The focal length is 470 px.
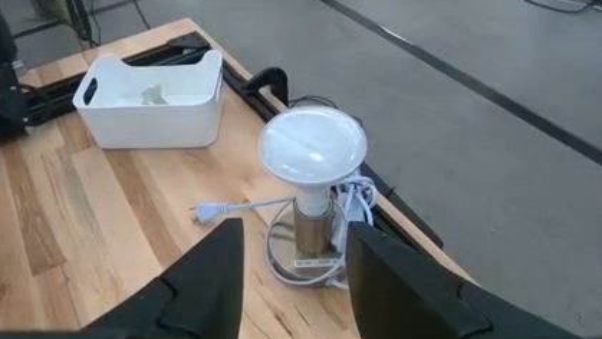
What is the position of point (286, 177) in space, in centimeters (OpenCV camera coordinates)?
(-1.3, 0.6, 39.1)

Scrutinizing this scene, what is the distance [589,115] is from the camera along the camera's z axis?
6.863 feet

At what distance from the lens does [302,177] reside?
38.8 centimetres

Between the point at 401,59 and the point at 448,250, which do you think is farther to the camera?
the point at 401,59

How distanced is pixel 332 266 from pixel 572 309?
4.095 feet

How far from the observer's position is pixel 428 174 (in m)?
1.851

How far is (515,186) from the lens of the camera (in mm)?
1803

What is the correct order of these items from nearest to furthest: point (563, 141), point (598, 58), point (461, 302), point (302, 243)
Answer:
point (461, 302), point (302, 243), point (563, 141), point (598, 58)

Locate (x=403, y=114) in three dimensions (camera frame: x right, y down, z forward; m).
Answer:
(0.444, -0.246, 2.126)

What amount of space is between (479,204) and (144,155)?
1.393m

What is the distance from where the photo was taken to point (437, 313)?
67mm

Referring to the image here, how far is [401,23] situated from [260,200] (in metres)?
2.372

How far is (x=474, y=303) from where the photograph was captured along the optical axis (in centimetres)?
7.0

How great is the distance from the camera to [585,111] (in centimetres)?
210.8

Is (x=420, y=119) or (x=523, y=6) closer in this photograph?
(x=420, y=119)

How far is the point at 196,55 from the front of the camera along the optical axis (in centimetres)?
79.6

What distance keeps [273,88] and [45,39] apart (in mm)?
2484

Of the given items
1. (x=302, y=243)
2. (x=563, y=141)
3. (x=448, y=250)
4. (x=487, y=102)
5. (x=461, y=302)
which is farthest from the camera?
(x=487, y=102)

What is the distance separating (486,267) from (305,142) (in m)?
1.322

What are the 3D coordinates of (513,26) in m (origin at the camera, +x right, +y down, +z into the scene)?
(1.148, -0.780, 2.657)

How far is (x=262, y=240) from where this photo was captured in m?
0.541

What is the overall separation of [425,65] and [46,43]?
2.125 meters

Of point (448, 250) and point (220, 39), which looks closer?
point (448, 250)
